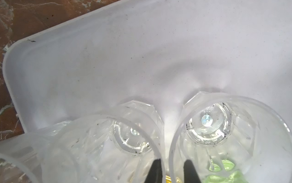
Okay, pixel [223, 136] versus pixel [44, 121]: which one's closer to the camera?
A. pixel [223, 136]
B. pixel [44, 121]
A. pixel [223, 136]
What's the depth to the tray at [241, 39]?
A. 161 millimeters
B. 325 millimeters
A. 161 millimeters
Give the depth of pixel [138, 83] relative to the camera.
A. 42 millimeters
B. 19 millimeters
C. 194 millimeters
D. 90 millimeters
C. 194 millimeters
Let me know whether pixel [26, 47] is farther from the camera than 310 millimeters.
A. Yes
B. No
B. No
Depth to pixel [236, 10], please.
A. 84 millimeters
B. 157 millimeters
B. 157 millimeters
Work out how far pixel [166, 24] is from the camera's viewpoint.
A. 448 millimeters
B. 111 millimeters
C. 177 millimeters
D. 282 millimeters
C. 177 millimeters
